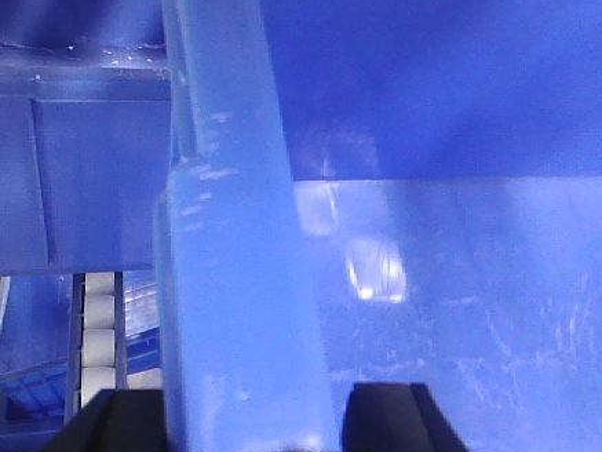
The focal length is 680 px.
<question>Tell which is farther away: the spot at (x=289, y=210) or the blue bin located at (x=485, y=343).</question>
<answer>The blue bin located at (x=485, y=343) is the farther one.</answer>
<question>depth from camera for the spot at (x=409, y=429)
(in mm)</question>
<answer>Looks like 93 mm.</answer>
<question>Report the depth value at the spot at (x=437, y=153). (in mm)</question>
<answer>Somewhere near 334 mm.</answer>
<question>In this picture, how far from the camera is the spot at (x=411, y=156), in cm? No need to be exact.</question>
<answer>Somewhere near 33 cm.</answer>
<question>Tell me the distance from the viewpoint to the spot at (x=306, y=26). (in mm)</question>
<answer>About 266 mm from the camera.</answer>
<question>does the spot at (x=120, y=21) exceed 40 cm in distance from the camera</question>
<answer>Yes</answer>
